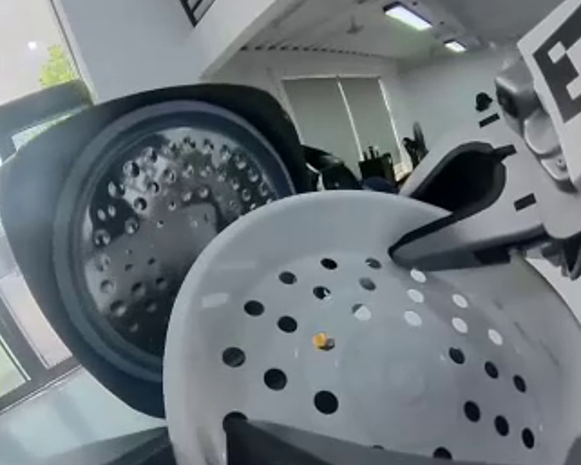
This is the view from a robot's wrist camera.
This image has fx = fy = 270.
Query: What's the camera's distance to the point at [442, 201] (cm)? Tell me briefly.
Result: Roughly 19cm.
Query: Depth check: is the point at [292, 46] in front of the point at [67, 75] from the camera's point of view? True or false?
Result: false
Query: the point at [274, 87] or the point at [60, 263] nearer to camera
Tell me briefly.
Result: The point at [60, 263].
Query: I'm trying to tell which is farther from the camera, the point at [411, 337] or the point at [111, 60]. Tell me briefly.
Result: The point at [111, 60] is deeper.
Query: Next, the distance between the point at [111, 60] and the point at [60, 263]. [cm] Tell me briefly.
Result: I get 311cm.
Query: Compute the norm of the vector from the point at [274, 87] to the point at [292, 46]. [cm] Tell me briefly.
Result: ~69cm
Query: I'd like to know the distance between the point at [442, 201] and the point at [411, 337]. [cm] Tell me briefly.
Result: Estimated: 10cm.
